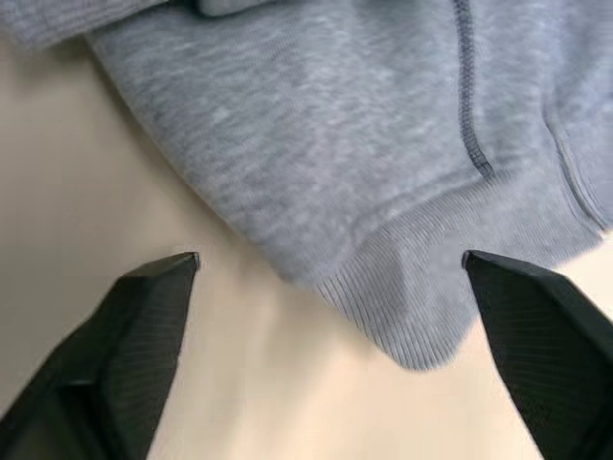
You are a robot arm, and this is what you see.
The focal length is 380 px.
Along the camera's viewing axis, point (124, 223) is 0.10m out.
The scene depth at point (427, 228) is 0.12m.
The scene depth at point (339, 351) is 0.13m.
The direct distance between point (476, 97) and point (245, 373) works out to 0.12m.
The z-distance from the camera to point (224, 400) is 0.11m.
